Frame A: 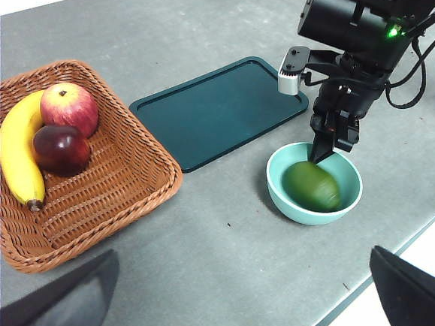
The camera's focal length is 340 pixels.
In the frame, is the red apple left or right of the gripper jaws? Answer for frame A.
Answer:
left
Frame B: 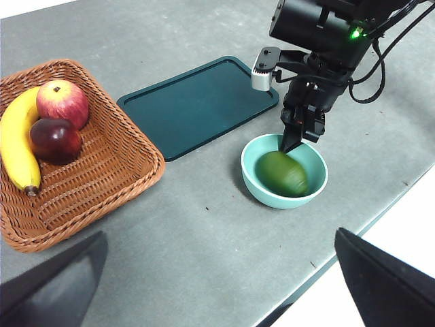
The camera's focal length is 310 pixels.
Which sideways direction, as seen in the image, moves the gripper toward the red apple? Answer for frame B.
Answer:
left
